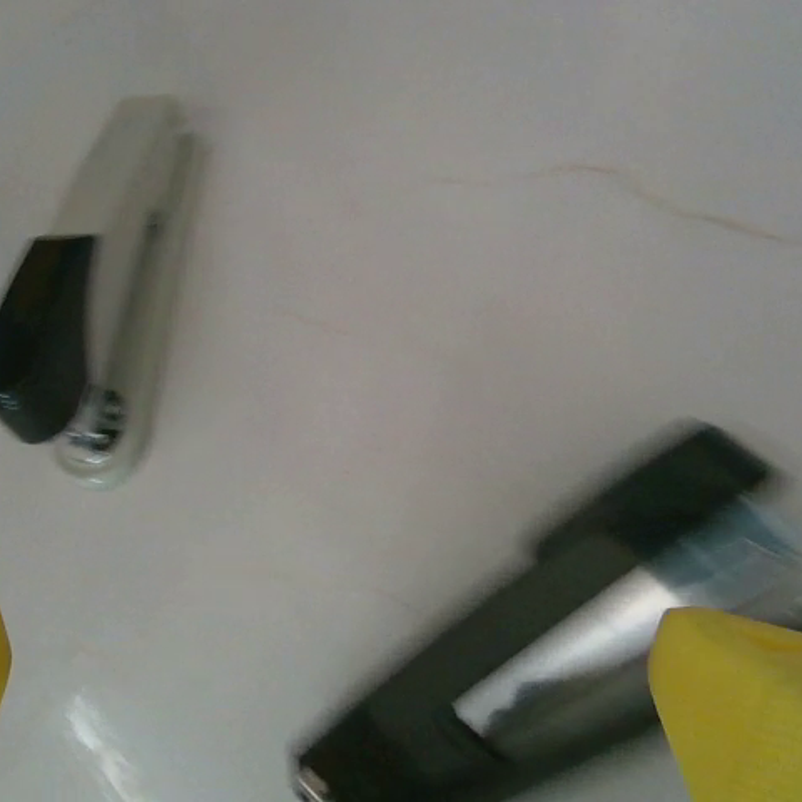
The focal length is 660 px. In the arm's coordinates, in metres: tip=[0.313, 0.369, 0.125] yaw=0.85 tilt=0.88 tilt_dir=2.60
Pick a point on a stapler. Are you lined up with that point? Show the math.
Stapler: pixel (67, 371)
Where the gripper would land if lowered vertically: (396, 653)
Offset right in the picture ~ -0.095 m
Offset up in the picture ~ 0.080 m
Picture right, in the arm's axes = (cos(yaw), sin(yaw)) = (cos(0.85), sin(0.85)) = (0.660, 0.751)
Picture up, in the arm's axes = (-sin(yaw), cos(yaw)) = (-0.751, 0.660)
Move = offset right * picture right + offset up * picture up = -0.095 * (0.660, 0.751) + 0.080 * (-0.751, 0.660) = (-0.123, -0.019) m
Goal = tip + move = (0.313, 0.369) + (-0.123, -0.019) = (0.190, 0.350) m
Length of the move = sqrt((-0.123)**2 + (-0.019)**2) = 0.124 m
Lined up (within 0.02 m)? 0.124 >= 0.02, so no
